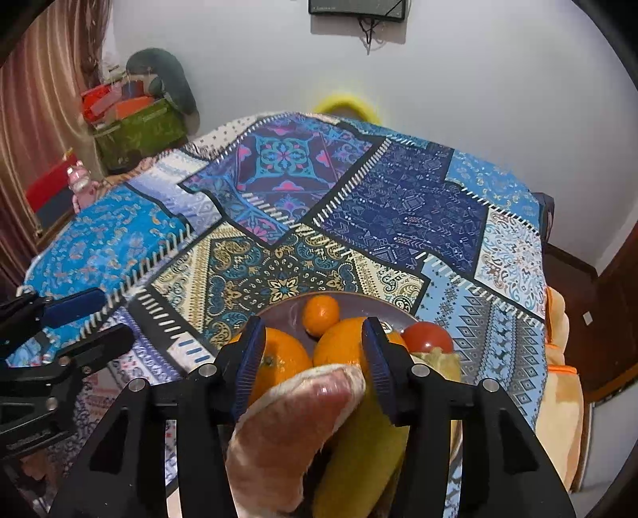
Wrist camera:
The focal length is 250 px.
1. Can you tell how far the small orange at (x=320, y=313) is from the camera? Roughly is fine.
about 0.18 m
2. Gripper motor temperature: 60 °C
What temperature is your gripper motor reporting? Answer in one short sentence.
My gripper motor is reporting 60 °C.
3. Looking at this photo, what's the depth of the spot at pixel (x=384, y=110)? Roughly is fine.
about 0.93 m
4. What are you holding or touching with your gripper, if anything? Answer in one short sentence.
My gripper seems to be at the pink, peeled-looking citrus wedge, which sits between its jaws.
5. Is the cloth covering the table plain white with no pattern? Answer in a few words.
No, it's patterned.
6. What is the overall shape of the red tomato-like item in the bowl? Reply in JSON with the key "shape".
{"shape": "round"}
